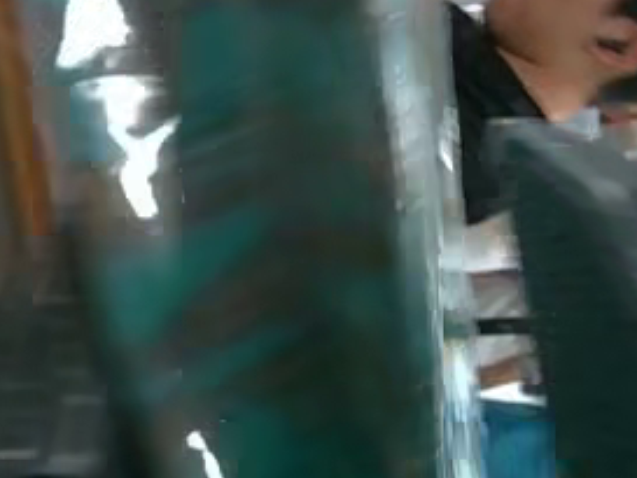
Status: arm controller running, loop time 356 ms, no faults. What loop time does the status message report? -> 356 ms
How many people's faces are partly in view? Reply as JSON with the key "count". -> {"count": 1}
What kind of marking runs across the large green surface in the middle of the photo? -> blurry dark diagonal streaks
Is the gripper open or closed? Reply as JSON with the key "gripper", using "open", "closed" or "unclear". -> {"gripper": "unclear"}
Can you tell me whether the person at (628, 8) or the point at (129, 64) is closer to the camera? -> the point at (129, 64)
